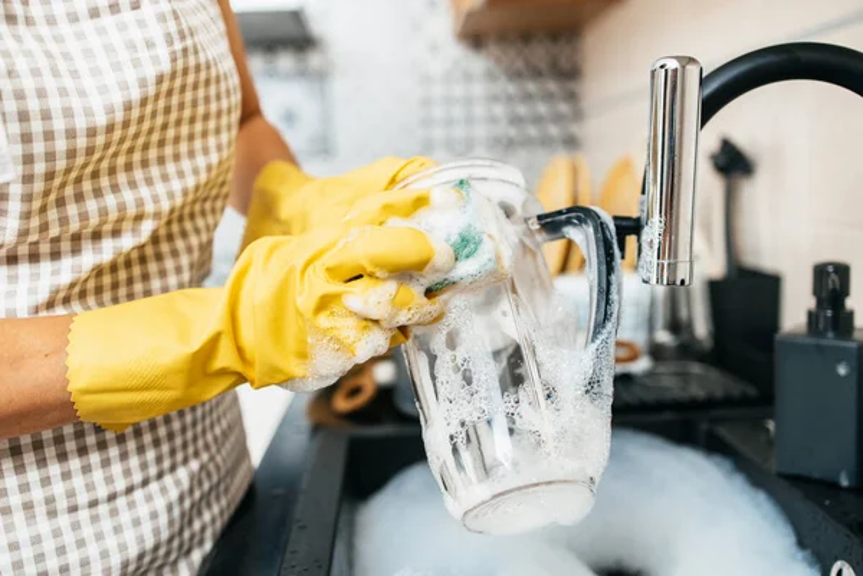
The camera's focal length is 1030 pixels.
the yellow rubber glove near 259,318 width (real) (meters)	0.091
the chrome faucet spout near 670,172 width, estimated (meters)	0.028
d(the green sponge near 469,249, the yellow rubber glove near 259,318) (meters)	0.147
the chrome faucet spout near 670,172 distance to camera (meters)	0.617
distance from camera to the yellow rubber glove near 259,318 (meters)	0.675
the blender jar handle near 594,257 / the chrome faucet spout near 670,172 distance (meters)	0.079
